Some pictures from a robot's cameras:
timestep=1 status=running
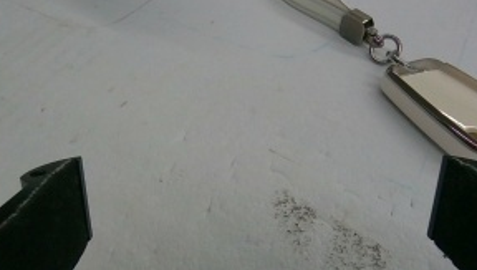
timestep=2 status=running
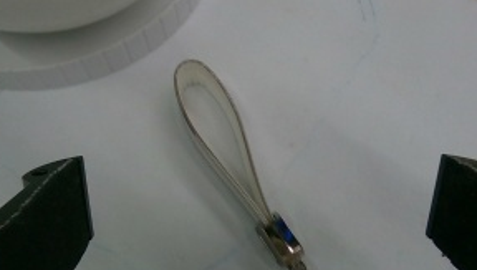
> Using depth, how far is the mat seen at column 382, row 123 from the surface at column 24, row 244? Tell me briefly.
roughly 5.7 inches
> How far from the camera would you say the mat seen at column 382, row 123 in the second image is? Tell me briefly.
It's about 6.4 inches away.
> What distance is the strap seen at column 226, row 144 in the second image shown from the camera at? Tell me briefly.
6.1 inches from the camera.
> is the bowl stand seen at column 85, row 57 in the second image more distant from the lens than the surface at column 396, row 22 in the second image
nope
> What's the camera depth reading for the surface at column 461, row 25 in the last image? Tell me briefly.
7.3 inches, roughly.
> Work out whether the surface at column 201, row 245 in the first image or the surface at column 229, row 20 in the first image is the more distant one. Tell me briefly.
The surface at column 229, row 20 in the first image is more distant.
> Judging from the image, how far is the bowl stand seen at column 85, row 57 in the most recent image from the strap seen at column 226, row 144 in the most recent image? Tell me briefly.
Around 2.9 inches.
